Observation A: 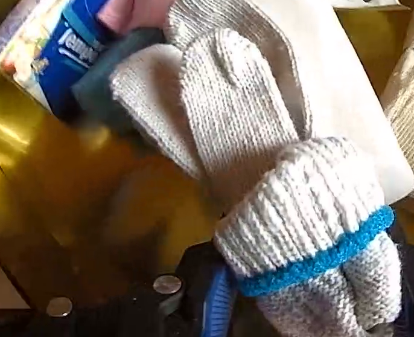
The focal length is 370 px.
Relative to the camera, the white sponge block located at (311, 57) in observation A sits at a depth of 10.2 cm.
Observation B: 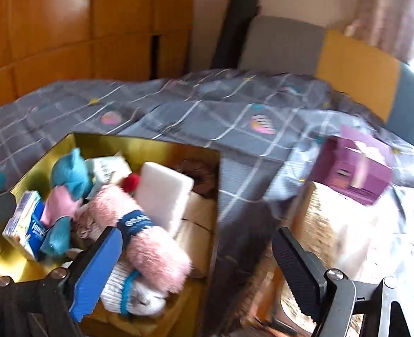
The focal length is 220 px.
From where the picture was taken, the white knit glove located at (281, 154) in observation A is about 8.6 cm away.
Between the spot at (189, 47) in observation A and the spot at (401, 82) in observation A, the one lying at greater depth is the spot at (401, 82) in observation A.
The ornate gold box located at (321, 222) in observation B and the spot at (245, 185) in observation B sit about 18.2 cm from each other.
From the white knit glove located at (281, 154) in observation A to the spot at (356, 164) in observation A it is 1.9 cm.
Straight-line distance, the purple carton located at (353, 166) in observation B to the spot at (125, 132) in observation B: 41.4 cm.
